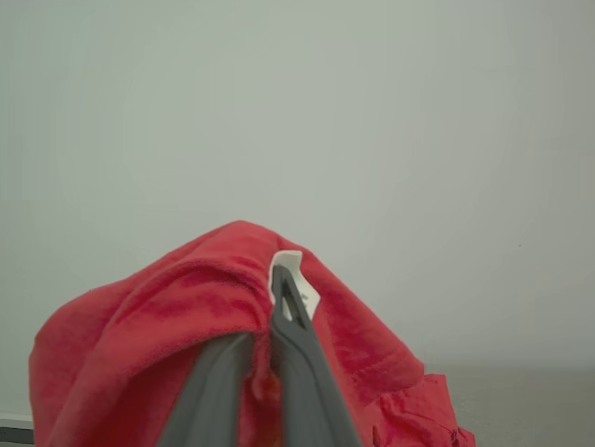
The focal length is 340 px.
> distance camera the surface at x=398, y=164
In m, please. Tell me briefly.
0.626 m, roughly.
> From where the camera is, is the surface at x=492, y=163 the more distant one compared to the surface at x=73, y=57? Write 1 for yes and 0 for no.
1
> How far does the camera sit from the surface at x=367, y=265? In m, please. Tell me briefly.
Its depth is about 0.653 m.
